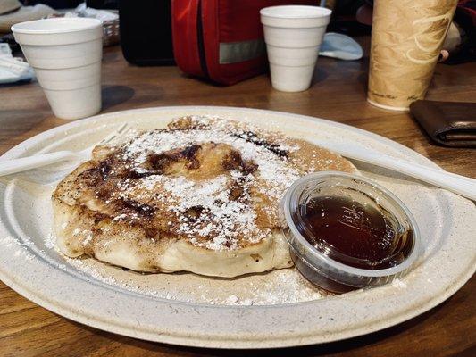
longest extent of the cinnamon swirl pancake (m):
0.16
the white styrofoam cup at (65,62) tip-to-tip length (m):
0.08
required jaw opening for the clear plastic cup of syrup at (348,232) (m):
0.07
